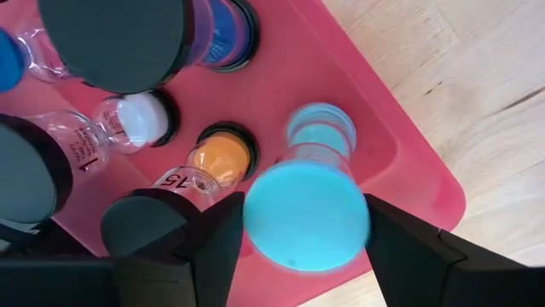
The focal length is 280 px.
In terms of distance from the camera, is the pale teal end disc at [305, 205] closer or farther than the pink tray at [309, 67]?

closer

Is the pale teal end disc narrow enough to fit between fingers that open to 0.9 inches?

No

Which way should someone move the wider lid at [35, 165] so it appears centred left-to-right in the photo, with the camera unchanged?

right

